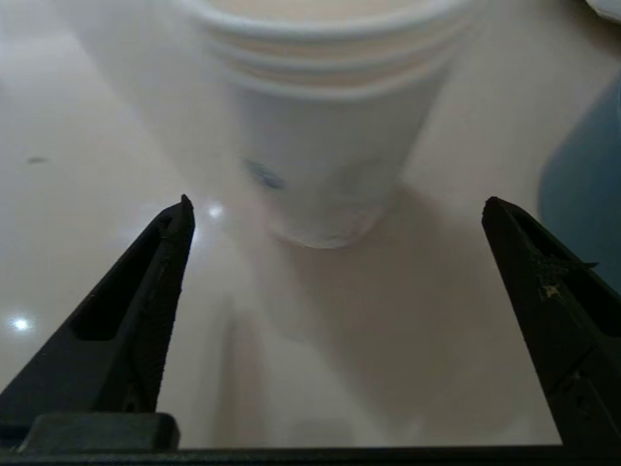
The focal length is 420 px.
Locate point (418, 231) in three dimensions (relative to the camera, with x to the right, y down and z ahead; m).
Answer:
(0.045, -0.001, 0.176)

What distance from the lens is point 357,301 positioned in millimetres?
162

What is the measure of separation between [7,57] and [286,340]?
22.8 centimetres

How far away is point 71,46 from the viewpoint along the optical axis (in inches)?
9.45

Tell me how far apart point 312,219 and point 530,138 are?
12.1 centimetres

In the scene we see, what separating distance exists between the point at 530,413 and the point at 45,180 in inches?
8.63

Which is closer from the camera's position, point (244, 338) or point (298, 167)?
point (298, 167)

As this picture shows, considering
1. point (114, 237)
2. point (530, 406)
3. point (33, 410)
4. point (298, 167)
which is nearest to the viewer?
point (33, 410)

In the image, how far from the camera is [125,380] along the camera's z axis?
0.08 m

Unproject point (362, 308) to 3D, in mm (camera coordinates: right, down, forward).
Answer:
(20, 28, 160)

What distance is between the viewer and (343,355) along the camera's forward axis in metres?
0.15

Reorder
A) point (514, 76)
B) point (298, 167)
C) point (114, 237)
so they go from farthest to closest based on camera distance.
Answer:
point (514, 76) → point (114, 237) → point (298, 167)

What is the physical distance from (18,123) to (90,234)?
0.08 metres

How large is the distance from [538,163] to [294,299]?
0.13 meters

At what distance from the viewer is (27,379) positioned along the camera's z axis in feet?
0.23

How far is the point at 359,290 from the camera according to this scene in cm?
16.4

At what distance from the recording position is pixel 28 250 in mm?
175

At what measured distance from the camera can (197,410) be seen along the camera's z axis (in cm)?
14.3

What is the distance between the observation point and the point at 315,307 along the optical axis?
161 mm

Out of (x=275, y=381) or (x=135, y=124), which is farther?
(x=135, y=124)

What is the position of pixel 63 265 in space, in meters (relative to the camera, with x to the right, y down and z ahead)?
(-0.101, 0.013, 0.171)

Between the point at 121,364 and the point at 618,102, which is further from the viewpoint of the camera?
the point at 618,102
